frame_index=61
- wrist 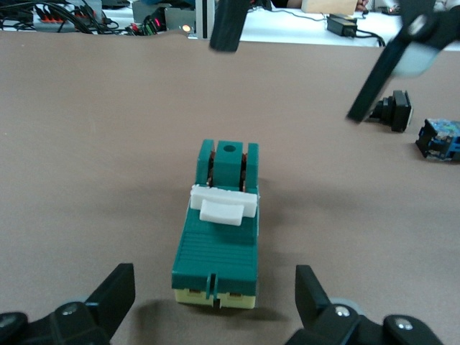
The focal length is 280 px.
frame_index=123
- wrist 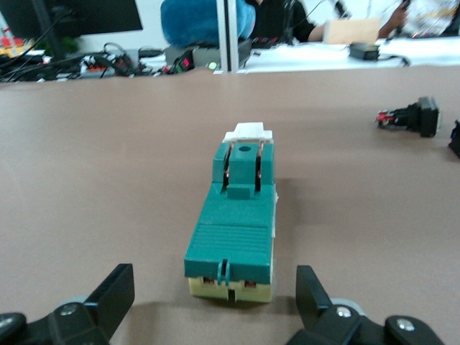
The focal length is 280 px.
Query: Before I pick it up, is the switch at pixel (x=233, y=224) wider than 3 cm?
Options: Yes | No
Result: Yes
